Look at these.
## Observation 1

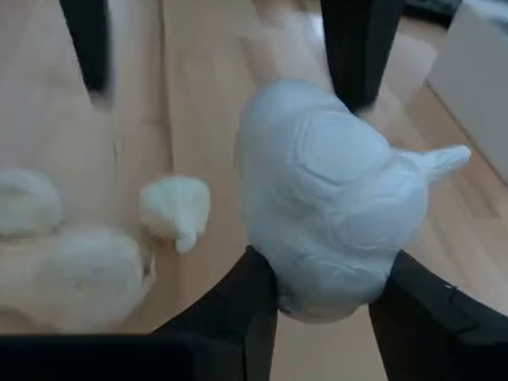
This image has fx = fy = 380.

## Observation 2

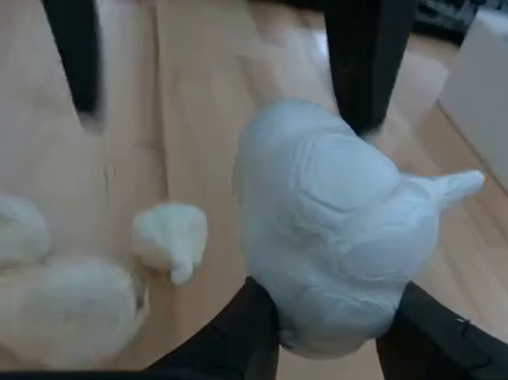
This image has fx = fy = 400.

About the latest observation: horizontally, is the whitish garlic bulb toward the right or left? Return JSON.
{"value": "left"}

